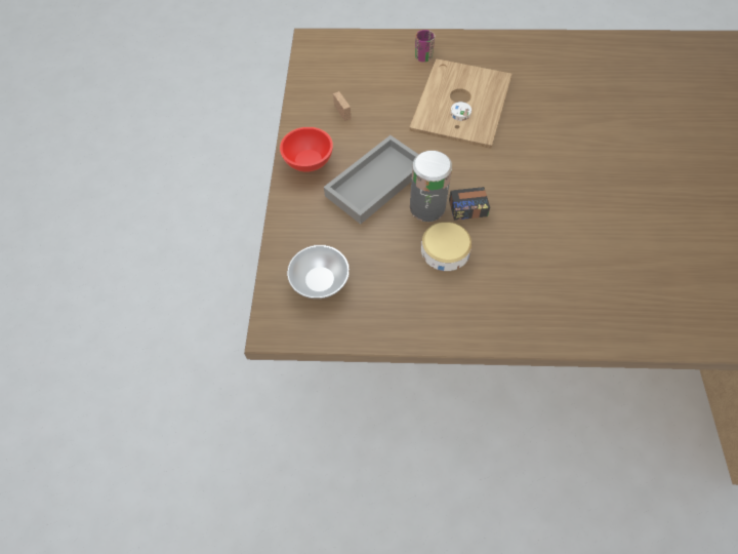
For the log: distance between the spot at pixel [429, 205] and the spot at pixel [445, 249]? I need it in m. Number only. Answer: 0.09
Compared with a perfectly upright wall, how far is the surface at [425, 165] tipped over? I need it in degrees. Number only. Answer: 90
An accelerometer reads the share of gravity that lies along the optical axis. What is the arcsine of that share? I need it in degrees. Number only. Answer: 59
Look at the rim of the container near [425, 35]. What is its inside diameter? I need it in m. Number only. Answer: 0.04
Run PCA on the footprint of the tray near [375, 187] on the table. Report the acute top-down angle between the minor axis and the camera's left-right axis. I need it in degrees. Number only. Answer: 46
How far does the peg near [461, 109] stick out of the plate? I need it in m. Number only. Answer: 0.01
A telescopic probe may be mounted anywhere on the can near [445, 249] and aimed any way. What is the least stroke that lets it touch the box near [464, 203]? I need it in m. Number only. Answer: 0.03
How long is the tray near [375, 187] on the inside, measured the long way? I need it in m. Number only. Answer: 0.16
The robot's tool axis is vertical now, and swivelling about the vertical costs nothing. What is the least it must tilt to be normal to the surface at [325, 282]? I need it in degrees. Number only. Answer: 1
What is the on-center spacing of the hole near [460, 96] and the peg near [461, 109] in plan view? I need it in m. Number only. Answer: 0.05
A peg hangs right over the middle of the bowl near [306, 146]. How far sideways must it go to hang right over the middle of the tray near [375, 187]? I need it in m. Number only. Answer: 0.14
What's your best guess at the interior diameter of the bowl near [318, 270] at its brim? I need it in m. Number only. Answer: 0.10
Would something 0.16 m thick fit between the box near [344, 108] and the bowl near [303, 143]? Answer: No
